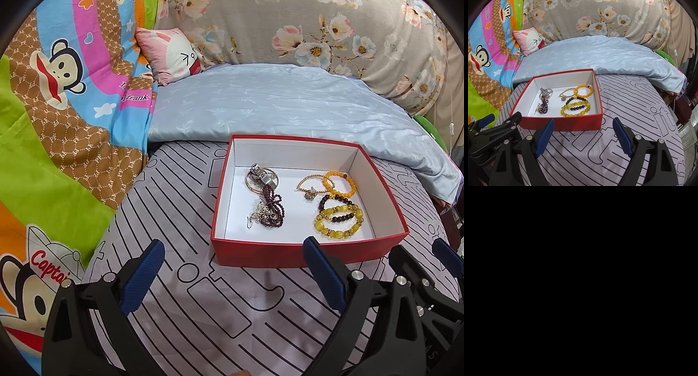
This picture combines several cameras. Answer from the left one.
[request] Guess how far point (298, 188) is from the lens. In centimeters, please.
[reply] 26.6 centimeters
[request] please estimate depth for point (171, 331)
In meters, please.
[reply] 0.135 meters
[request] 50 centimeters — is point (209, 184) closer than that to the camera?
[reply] yes
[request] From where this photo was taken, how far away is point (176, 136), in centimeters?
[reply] 35.8 centimeters
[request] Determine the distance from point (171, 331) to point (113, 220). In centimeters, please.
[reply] 19.0 centimeters
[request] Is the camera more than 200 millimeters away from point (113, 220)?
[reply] yes
